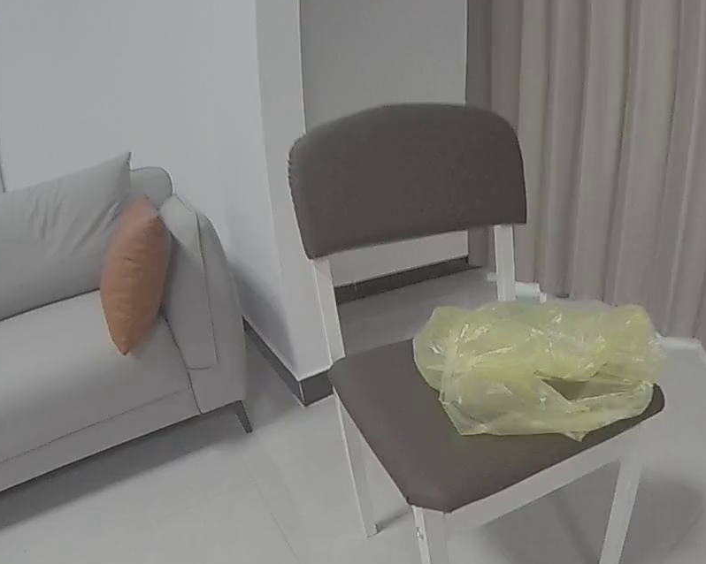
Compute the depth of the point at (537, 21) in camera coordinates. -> Its depth is about 1779 mm.
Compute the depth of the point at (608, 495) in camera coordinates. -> Its depth is about 838 mm.
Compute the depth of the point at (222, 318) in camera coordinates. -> Its depth is about 1207 mm.
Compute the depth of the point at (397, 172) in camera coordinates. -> Its depth is about 703 mm.
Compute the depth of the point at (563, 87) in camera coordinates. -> Its depth is about 1708 mm.
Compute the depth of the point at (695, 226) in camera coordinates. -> Its depth is about 1295 mm.
